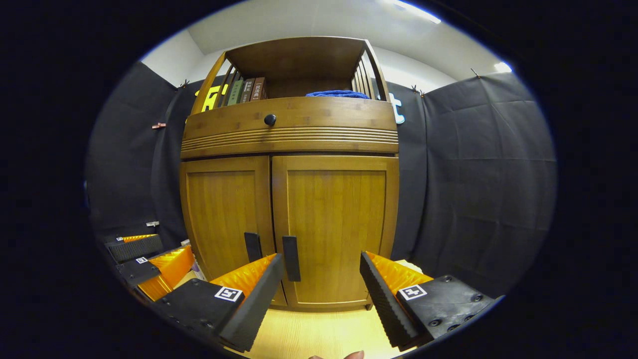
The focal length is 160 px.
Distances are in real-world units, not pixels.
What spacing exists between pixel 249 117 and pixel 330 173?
225 millimetres

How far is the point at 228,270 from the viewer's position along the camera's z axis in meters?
0.308

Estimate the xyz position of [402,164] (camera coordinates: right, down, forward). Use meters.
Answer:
(0.562, -0.148, 0.977)

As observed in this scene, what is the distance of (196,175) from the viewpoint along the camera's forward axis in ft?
0.956

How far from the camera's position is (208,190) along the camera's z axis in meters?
0.297

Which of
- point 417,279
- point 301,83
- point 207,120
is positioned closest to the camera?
point 417,279

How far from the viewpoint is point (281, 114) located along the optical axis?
0.304m

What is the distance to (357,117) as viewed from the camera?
12.36 inches

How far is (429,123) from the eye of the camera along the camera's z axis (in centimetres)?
96.4

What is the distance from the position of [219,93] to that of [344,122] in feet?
1.599

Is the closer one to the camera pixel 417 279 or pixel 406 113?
pixel 417 279

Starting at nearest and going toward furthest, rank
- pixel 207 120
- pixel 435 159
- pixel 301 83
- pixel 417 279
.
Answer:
pixel 417 279 → pixel 207 120 → pixel 301 83 → pixel 435 159

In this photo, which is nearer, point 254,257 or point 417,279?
point 417,279

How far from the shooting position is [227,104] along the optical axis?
0.457 metres

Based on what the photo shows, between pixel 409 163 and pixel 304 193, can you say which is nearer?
pixel 304 193

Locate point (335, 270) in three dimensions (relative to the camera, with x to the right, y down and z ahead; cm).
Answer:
(3.6, 23.6, 32.8)

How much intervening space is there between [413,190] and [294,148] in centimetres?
100.9

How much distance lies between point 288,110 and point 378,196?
28.6 cm

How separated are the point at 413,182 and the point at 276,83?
1.125 meters

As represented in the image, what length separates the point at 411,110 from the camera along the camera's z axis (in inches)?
38.41

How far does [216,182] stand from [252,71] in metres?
0.640

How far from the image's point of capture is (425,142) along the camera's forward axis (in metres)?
1.003

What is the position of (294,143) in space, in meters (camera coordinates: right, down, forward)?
(-0.051, -0.090, 0.308)
